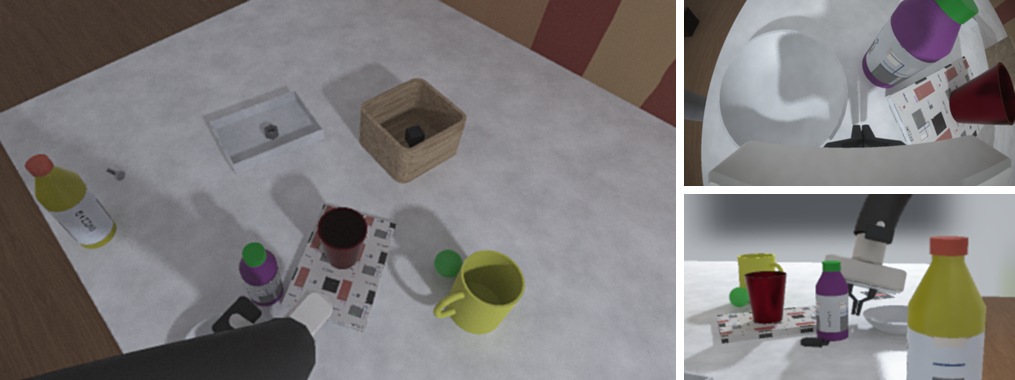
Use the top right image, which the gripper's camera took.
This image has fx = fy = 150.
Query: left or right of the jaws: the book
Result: Right.
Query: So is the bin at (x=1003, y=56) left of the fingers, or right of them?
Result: Right.
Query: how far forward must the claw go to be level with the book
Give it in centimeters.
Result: Roughly 3.1 centimeters.
